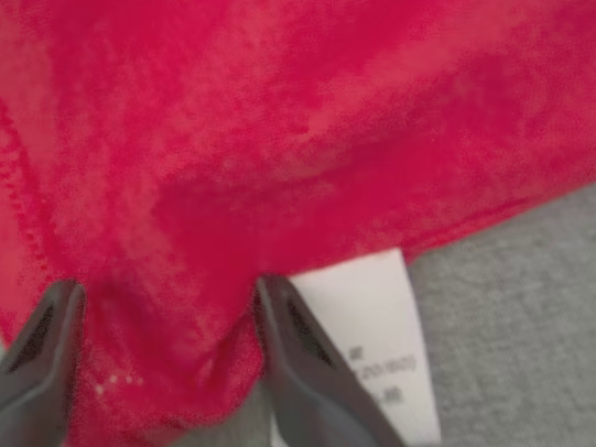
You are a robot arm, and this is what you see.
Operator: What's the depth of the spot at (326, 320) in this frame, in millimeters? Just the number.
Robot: 98
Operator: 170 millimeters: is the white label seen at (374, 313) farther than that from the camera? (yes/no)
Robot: No
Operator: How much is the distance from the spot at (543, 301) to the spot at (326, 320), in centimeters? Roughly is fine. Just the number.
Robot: 3
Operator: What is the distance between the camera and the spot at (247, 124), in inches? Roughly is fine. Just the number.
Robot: 4
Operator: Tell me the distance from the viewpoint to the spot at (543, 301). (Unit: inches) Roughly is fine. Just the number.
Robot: 4
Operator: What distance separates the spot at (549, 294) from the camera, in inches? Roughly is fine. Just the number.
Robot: 4
